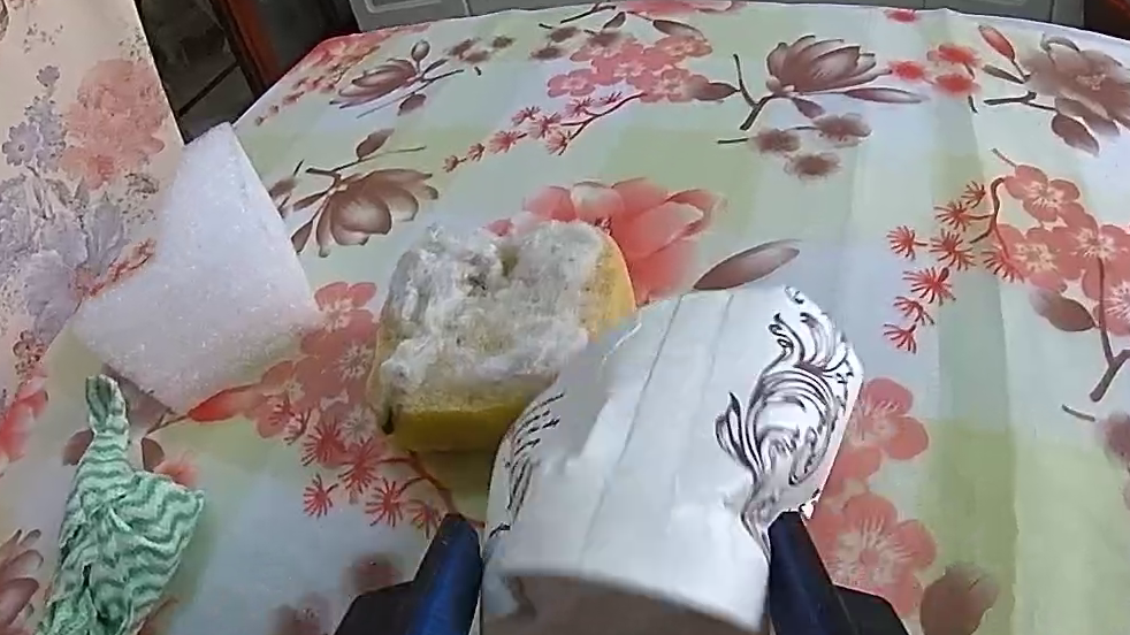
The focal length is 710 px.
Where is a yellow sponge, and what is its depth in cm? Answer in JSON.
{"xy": [490, 350], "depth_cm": 15.9}
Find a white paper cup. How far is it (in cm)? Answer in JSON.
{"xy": [669, 488], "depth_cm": 10.6}
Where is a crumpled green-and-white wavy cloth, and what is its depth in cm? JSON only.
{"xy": [99, 557], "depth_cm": 13.9}
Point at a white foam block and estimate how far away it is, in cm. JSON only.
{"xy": [203, 304], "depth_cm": 18.7}
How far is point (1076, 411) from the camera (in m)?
0.150
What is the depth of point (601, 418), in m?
0.116
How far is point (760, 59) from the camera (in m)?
0.277
